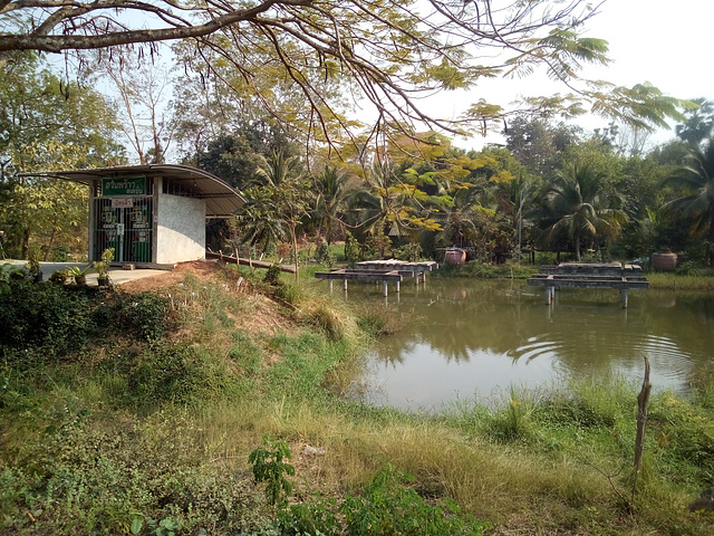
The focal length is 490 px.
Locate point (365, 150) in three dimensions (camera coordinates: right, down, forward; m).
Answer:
(0.08, -1.17, 4.85)

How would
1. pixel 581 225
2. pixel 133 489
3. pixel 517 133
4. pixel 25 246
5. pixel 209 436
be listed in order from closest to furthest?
pixel 133 489 → pixel 209 436 → pixel 25 246 → pixel 581 225 → pixel 517 133

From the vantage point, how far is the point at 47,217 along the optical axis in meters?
14.2

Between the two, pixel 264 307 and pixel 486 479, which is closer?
pixel 486 479

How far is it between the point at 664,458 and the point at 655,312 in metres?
11.5

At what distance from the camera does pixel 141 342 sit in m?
6.87

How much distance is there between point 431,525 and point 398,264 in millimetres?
17116

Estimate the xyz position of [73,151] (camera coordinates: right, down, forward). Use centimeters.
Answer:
(-880, -361, 1507)

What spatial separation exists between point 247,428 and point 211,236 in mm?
17100

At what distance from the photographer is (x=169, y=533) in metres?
2.40

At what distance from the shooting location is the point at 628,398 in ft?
20.1

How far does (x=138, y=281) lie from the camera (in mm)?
8328

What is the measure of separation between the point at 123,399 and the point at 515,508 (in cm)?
460

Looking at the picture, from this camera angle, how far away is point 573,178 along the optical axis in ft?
75.9

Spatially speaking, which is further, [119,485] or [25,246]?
[25,246]

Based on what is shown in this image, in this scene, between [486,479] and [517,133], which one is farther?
[517,133]

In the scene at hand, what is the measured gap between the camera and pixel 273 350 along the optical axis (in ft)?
26.2

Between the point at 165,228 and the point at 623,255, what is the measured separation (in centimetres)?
2176

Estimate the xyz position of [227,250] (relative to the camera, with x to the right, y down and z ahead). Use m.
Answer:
(-5.26, -0.70, 19.70)

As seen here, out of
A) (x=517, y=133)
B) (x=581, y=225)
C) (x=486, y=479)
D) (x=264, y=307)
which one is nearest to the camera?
(x=486, y=479)

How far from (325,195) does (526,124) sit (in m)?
21.2

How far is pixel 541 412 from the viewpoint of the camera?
5.91 m

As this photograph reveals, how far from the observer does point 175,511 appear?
2637 millimetres
